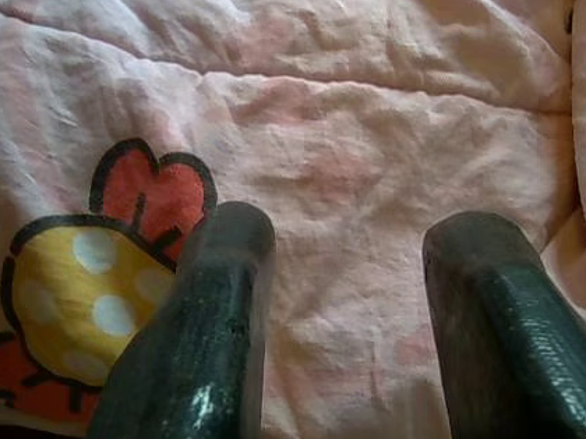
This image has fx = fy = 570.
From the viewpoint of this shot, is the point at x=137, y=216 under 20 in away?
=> Yes.
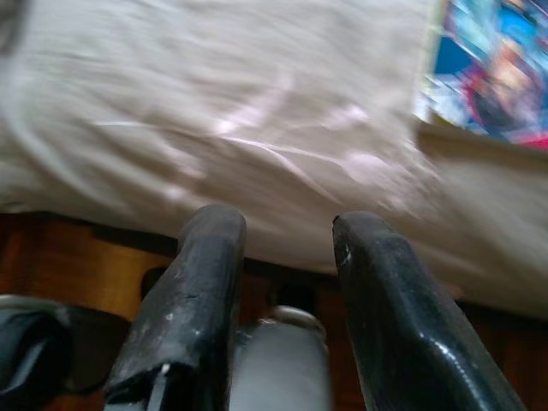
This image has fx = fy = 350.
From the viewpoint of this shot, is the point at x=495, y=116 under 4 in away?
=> No.
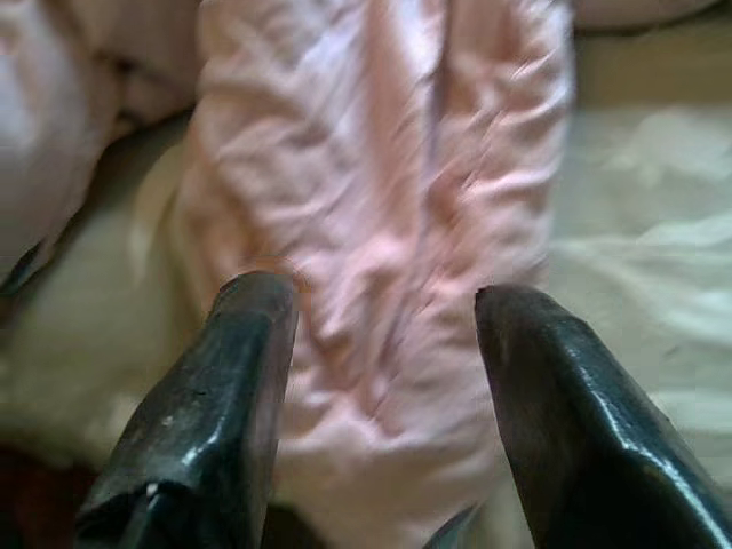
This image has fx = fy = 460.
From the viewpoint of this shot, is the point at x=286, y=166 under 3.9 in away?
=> No.
